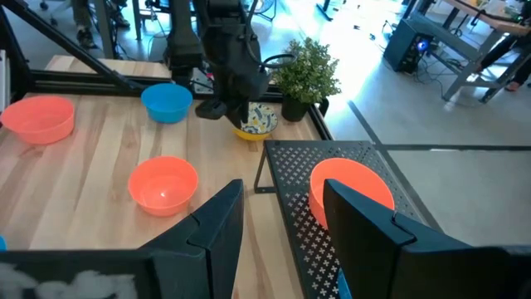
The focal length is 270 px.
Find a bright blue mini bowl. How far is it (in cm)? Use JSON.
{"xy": [167, 98], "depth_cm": 69.5}
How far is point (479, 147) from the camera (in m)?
2.561
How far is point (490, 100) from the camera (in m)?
3.379
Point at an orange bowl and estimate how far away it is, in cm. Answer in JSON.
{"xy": [342, 169], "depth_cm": 40.4}
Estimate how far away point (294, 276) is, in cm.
45.4
